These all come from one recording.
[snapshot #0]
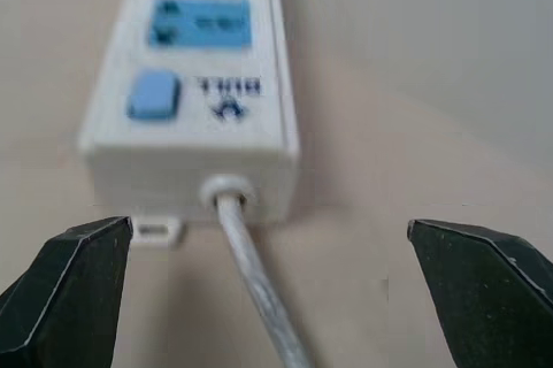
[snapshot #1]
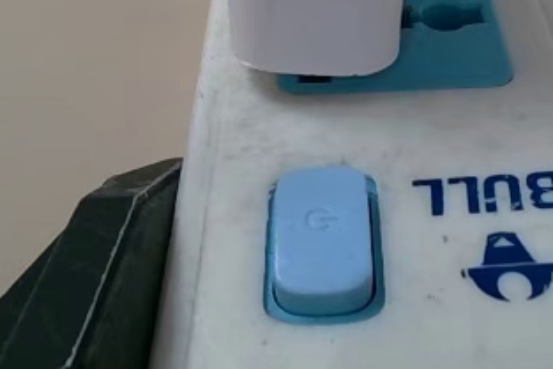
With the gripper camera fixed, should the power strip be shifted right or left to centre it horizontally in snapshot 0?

Right

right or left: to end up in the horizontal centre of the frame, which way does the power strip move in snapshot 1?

Left

